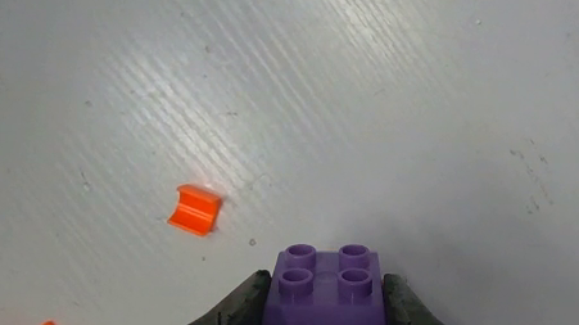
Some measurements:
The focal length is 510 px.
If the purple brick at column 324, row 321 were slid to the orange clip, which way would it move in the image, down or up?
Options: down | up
up
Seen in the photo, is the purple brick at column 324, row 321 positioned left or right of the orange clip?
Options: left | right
right
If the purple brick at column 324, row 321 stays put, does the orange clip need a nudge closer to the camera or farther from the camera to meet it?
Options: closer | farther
closer
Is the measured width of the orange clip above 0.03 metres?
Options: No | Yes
No
